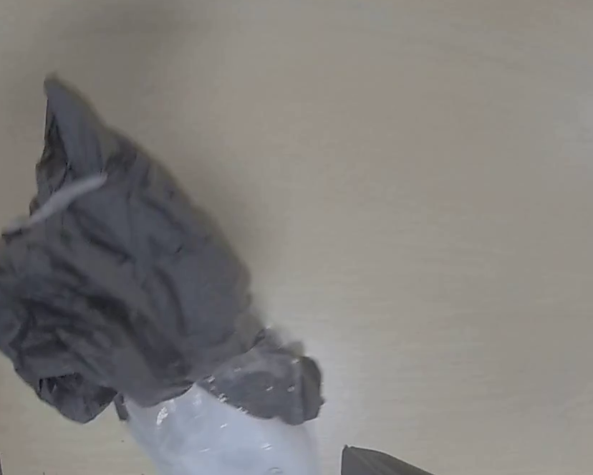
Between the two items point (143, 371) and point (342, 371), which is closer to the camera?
point (143, 371)

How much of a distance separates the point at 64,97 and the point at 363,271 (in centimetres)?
17.3

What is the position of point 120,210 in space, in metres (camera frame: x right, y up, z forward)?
(-0.054, 0.009, 0.107)

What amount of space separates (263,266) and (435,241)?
0.104 m

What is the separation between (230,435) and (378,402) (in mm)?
115

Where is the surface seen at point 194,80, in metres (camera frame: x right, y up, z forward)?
(-0.054, 0.093, 0.205)

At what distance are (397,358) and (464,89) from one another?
0.570ft

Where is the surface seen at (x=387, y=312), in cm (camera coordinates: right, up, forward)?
(5.3, -4.2, 21.8)

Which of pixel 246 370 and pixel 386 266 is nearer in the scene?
pixel 246 370

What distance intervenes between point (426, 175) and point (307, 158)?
7.3cm

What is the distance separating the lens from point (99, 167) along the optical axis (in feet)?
0.362

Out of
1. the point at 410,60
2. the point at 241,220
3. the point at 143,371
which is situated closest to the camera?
the point at 143,371

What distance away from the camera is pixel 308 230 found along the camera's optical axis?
0.212 m

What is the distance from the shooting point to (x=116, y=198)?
0.355 feet

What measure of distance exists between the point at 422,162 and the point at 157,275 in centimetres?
18.0

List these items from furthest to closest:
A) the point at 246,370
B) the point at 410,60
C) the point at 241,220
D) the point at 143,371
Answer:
the point at 410,60, the point at 241,220, the point at 246,370, the point at 143,371

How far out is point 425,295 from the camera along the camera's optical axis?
22.4 cm

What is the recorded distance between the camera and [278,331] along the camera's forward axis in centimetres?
20.4

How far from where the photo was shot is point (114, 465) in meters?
0.178

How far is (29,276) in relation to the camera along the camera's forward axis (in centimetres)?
7.9

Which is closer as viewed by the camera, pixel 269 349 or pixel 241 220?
pixel 269 349

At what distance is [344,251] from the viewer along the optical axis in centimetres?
21.5

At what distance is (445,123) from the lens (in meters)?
0.237
